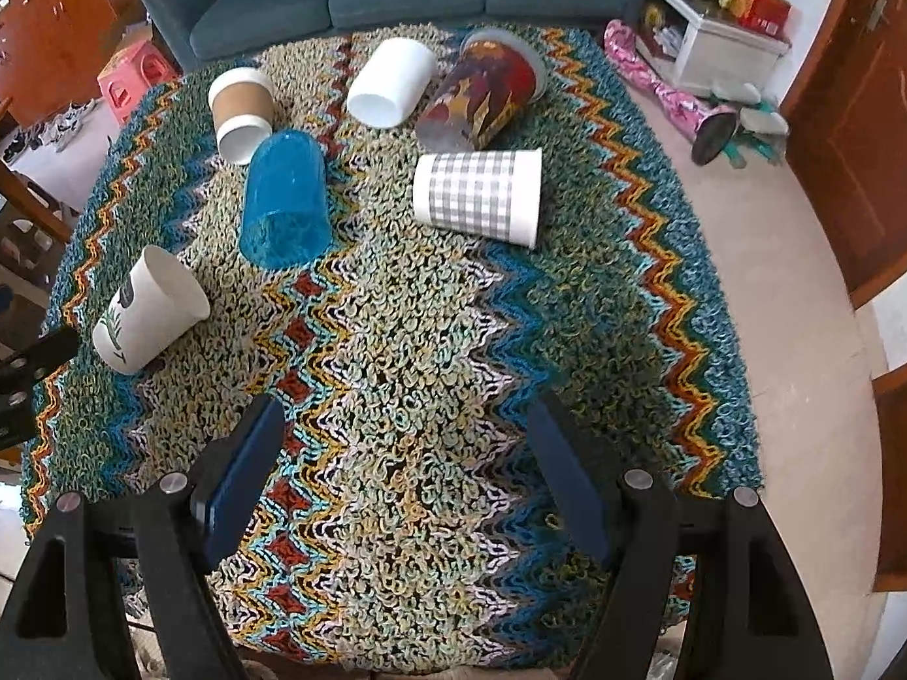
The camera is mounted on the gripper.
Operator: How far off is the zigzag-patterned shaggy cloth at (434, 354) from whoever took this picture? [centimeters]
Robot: 25.5 centimeters
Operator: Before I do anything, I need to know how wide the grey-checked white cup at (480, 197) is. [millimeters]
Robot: 55 millimeters
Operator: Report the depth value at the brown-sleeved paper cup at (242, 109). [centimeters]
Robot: 31.2 centimeters
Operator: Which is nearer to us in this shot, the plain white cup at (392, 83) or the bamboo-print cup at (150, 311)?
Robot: the bamboo-print cup
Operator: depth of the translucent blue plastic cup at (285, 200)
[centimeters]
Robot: 24.8 centimeters
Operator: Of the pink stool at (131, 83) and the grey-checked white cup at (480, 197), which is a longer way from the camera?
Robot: the pink stool
